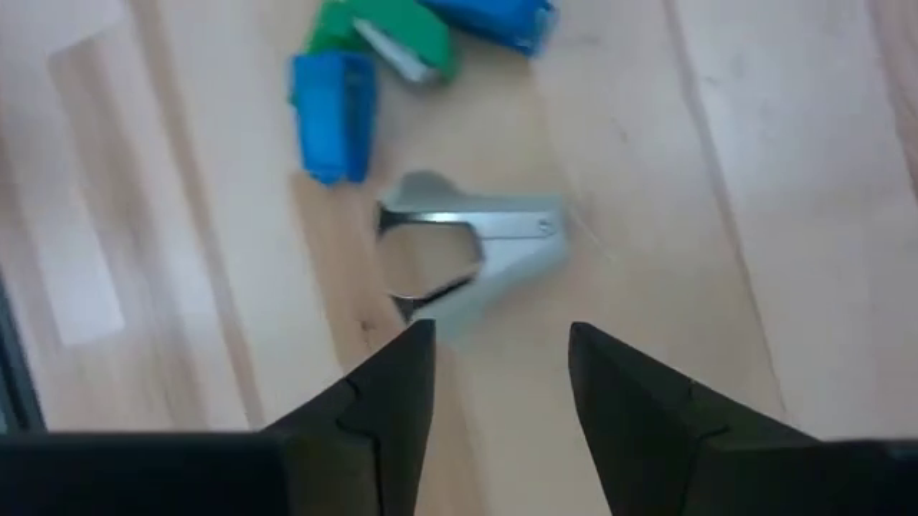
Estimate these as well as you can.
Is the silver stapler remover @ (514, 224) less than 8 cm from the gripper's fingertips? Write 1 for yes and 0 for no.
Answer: 1
